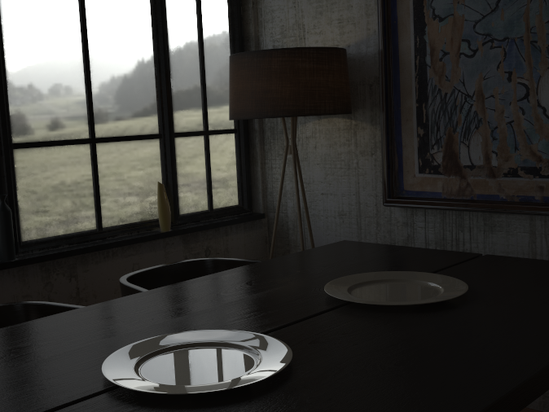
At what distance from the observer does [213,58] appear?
16.2 ft

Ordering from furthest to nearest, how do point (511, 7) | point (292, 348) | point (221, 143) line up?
point (221, 143) > point (511, 7) > point (292, 348)

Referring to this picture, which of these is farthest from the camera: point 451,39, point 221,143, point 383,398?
point 221,143

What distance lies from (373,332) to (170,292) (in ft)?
3.17

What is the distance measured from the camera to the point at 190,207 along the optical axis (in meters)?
4.83

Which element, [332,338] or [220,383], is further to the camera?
[332,338]

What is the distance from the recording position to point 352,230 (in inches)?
187

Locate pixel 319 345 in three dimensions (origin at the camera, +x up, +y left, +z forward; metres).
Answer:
(-0.41, -0.13, 2.14)

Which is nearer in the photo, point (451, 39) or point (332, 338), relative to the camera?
point (332, 338)

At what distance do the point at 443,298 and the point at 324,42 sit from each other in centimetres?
258

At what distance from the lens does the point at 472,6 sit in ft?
12.9

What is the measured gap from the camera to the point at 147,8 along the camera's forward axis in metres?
4.49

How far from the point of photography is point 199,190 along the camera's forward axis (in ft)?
16.0

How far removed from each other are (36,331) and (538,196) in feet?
8.67

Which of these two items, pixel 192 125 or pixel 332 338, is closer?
pixel 332 338

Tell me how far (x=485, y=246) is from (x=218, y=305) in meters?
2.04

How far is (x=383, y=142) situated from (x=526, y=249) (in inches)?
40.2

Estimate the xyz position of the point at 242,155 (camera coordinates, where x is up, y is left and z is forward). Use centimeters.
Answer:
(36, 23, 515)

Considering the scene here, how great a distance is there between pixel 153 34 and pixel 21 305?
7.37 feet

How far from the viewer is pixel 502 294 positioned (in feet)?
8.65

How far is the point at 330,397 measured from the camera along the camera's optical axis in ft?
5.71

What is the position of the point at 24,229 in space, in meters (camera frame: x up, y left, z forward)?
(-0.13, 1.38, 3.94)

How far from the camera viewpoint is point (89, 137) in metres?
4.22
